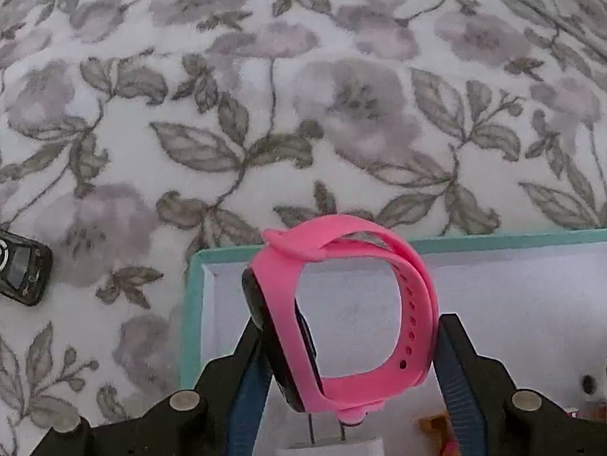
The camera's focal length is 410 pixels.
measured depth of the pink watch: 9 cm.
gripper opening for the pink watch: 5 cm.
